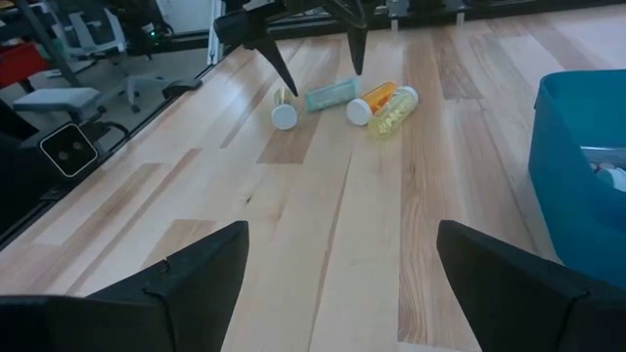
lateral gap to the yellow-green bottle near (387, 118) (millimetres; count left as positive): -61
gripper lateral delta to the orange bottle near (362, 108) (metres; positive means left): -0.037
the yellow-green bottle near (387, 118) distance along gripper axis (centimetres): 21.3
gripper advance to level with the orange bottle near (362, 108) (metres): 0.220
